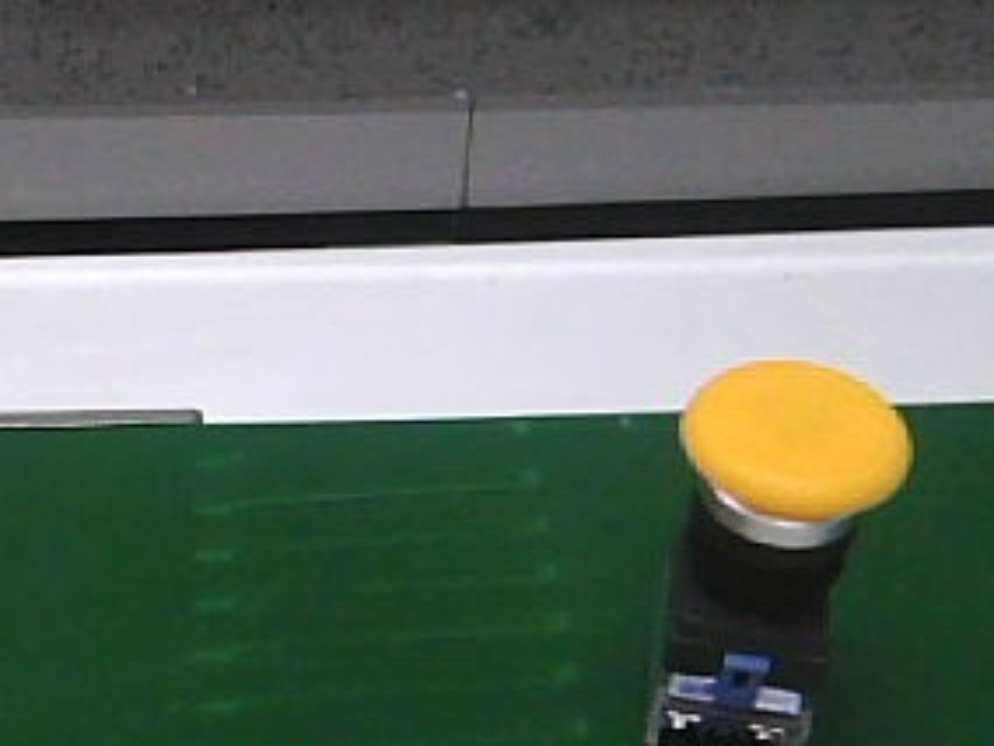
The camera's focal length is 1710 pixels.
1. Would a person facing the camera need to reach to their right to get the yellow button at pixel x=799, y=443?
no
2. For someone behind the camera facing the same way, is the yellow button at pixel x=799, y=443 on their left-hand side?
no
